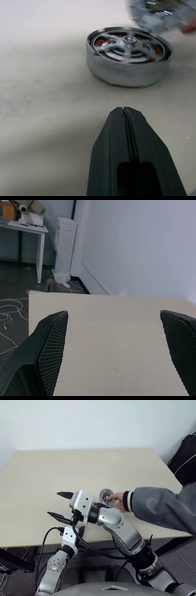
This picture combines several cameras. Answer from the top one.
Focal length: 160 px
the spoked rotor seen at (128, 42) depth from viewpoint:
176 mm
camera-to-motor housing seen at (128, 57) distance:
161 mm
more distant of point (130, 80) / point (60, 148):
Point (130, 80)
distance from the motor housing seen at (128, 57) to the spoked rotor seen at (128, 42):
26 mm
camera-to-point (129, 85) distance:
160 mm
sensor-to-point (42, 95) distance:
150 mm
